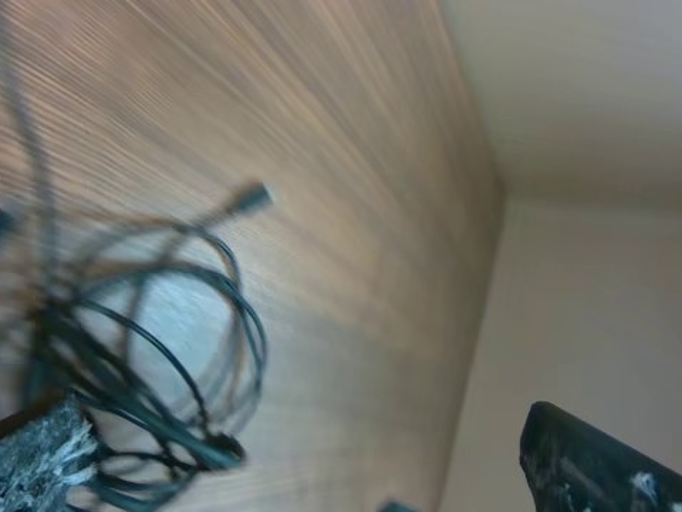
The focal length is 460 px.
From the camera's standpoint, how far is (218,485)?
1.048ft

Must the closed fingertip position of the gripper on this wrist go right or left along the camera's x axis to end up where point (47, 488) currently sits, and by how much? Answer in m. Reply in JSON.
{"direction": "left", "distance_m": 0.046}

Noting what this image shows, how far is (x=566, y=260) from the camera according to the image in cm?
95.6

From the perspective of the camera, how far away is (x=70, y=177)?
7.77 inches

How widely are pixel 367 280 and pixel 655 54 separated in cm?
42.2

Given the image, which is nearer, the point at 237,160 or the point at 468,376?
the point at 237,160

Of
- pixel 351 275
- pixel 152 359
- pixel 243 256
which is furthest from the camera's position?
pixel 351 275

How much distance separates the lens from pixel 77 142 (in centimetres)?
19.8

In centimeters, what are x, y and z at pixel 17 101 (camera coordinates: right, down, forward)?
(-12.9, -6.2, 17.5)

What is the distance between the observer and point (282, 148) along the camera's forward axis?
325mm

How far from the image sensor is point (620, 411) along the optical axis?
33.23 inches

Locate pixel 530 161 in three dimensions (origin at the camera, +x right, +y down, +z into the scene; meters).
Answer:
(0.335, -0.168, 0.840)

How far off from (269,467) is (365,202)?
0.251 metres

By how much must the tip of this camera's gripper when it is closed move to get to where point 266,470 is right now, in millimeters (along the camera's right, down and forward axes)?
(-53, 139, 274)

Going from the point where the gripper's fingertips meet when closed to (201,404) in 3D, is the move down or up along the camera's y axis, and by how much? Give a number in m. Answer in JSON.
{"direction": "down", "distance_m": 0.062}

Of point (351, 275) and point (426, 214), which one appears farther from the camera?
point (426, 214)

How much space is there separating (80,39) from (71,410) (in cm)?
17.5

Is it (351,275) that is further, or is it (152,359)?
(351,275)

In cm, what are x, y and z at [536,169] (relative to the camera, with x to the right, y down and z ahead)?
(35.5, -15.7, 86.4)

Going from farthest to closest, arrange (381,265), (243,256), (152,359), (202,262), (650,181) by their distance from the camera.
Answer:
1. (650,181)
2. (381,265)
3. (243,256)
4. (202,262)
5. (152,359)

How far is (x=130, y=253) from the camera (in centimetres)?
23.0

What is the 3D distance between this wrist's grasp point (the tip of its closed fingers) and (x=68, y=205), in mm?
166

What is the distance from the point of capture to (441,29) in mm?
543

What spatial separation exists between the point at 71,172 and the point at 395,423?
53.0cm

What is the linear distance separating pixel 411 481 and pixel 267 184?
23.35 inches

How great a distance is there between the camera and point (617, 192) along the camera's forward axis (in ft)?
2.859

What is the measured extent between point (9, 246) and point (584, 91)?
67.9 centimetres
